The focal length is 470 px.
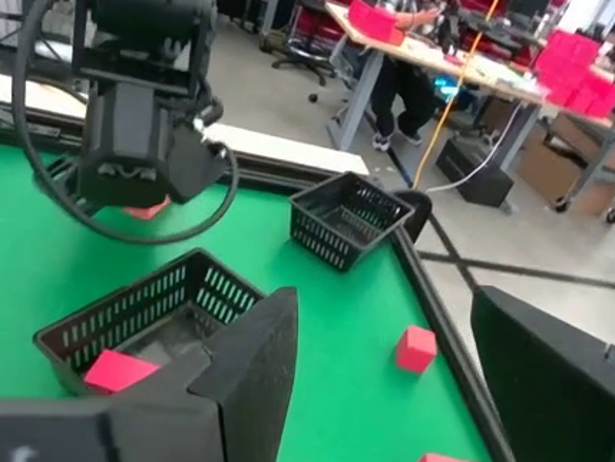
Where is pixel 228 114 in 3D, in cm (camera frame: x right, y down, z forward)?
(-47.6, -71.4, 285.6)

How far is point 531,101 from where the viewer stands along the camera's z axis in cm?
253.6

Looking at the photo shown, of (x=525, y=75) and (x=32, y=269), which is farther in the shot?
(x=525, y=75)

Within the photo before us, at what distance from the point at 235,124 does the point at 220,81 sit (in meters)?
0.67

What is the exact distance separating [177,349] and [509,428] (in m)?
0.35

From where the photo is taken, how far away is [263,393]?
0.249 ft

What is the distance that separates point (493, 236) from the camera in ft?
8.81

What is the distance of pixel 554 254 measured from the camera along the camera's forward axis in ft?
9.04

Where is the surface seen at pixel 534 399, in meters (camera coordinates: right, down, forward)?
(0.038, 0.029, 0.076)

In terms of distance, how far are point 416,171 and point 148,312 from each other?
2.77 metres

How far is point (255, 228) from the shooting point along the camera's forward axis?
56.7cm

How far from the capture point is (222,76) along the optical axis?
333.2cm

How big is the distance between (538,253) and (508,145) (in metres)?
0.81

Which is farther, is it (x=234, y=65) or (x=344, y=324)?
(x=234, y=65)

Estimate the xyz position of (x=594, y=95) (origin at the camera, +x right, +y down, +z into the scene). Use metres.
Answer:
(1.694, -0.801, 2.591)

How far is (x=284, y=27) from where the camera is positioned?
4.34 metres

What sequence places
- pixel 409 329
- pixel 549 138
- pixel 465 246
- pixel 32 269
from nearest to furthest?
1. pixel 32 269
2. pixel 409 329
3. pixel 465 246
4. pixel 549 138

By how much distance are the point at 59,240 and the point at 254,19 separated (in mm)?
4430

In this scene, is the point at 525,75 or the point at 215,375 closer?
the point at 215,375

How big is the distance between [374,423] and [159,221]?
0.31 metres

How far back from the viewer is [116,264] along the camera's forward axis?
1.485 ft

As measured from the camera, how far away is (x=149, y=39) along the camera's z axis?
12.01 inches

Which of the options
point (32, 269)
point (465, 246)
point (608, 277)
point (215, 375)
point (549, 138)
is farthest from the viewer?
point (549, 138)
